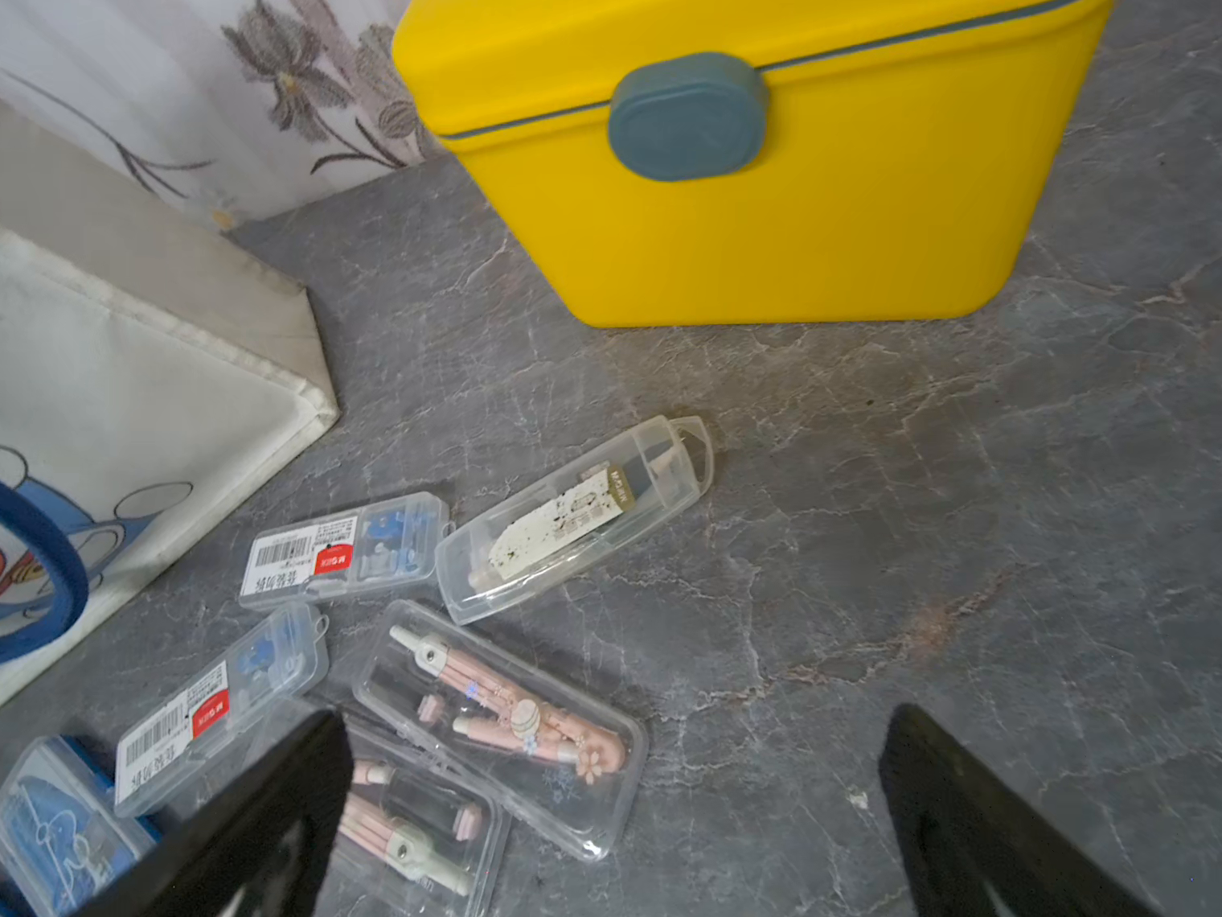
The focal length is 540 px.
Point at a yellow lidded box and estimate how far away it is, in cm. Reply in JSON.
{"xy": [740, 202], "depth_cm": 19.1}
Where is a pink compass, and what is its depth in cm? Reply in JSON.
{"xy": [502, 725], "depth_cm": 22.6}
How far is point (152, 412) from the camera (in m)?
0.291
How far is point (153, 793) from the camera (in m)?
0.276
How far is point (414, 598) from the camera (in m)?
0.278
